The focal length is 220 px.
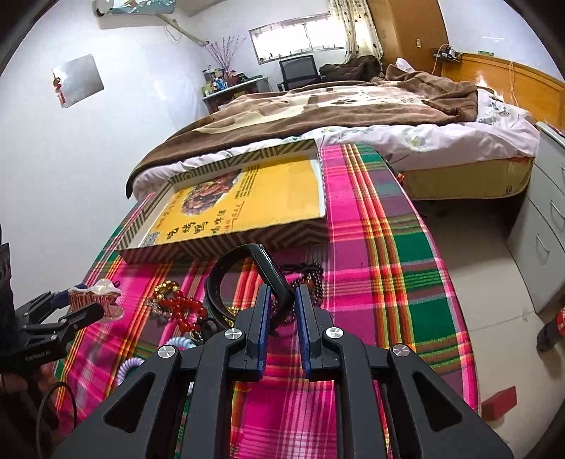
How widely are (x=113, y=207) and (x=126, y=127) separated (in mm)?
659

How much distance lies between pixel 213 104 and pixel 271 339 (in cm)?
290.2

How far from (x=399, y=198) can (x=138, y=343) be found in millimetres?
357

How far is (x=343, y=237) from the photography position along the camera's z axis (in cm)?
22.3

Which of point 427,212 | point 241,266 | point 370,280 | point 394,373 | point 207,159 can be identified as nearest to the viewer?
point 394,373

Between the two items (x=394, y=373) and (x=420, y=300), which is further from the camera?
(x=420, y=300)

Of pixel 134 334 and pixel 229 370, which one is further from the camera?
pixel 134 334

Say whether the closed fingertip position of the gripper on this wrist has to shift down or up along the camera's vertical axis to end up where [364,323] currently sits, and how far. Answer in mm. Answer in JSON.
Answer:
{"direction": "down", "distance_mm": 31}

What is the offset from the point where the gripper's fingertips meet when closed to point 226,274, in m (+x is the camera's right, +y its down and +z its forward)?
(-0.060, 0.004, 0.100)

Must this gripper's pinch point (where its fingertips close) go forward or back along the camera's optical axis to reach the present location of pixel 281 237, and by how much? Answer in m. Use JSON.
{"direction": "forward", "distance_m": 0.092}

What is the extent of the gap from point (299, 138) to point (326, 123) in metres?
0.136

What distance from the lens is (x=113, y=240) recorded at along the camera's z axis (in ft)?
1.257

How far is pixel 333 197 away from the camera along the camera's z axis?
0.911ft

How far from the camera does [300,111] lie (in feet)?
2.916

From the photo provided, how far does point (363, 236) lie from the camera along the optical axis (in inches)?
8.53

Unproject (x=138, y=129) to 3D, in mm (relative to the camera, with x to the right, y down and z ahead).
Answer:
(-1189, -902, 1366)

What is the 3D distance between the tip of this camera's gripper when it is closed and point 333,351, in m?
0.062

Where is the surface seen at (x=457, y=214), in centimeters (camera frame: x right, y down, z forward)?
(85.4, -11.0, 79.2)

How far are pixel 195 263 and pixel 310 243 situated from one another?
0.466ft

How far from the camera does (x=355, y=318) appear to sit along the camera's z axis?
0.157 meters

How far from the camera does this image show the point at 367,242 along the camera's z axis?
0.210 metres

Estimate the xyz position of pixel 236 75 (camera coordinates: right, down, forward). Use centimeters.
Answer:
(-57.3, -207.6, 218.0)

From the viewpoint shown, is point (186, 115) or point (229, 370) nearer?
point (229, 370)

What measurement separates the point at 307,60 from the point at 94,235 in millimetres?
2771

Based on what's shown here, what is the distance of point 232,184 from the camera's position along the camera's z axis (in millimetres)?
376

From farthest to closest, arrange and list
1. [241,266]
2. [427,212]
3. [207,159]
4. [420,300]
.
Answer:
[427,212] > [207,159] > [241,266] > [420,300]

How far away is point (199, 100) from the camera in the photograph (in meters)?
2.105
